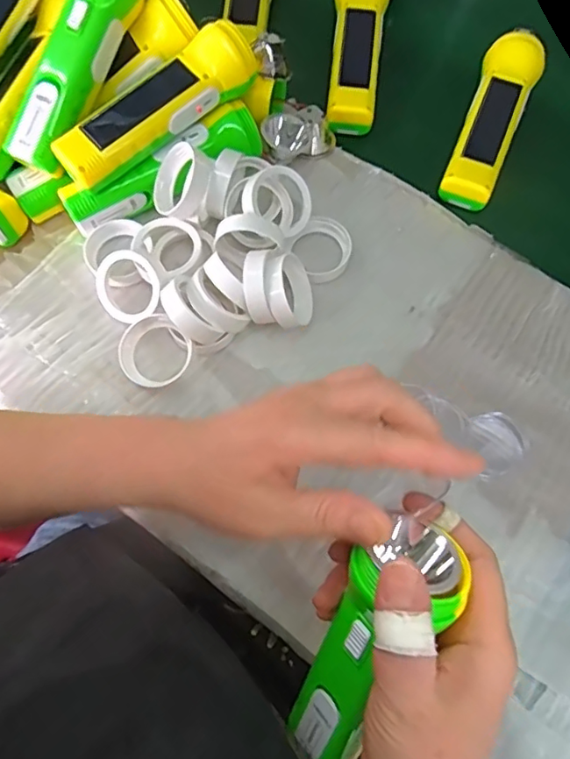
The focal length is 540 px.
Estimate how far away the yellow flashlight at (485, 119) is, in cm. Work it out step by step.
Endpoints: (528, 31), (455, 206)
True size ~ 15.7 cm
Apparent size = sqrt((528 - 455)**2 + (206 - 31)**2) = 190 px
Distance from the camera = focal length * true size / apparent size = 540 * 15.7 / 190 = 44.6 cm
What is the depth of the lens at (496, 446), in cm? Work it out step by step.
Endpoints: (482, 414), (505, 472)
True size ~ 4.4 cm
Apparent size = sqrt((505 - 482)**2 + (472 - 414)**2) = 62 px
Distance from the camera = focal length * true size / apparent size = 540 * 4.4 / 62 = 38.3 cm
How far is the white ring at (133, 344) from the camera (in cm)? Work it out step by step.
Endpoints: (127, 327), (180, 378)
True size ~ 5.3 cm
Apparent size = sqrt((180 - 127)**2 + (378 - 327)**2) = 74 px
Distance from the camera = focal length * true size / apparent size = 540 * 5.3 / 74 = 38.7 cm
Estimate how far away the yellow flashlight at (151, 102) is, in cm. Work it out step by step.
Endpoints: (70, 178), (247, 42)
True size ~ 16.4 cm
Apparent size = sqrt((247 - 70)**2 + (178 - 42)**2) = 223 px
Distance from the camera = focal length * true size / apparent size = 540 * 16.4 / 223 = 39.7 cm
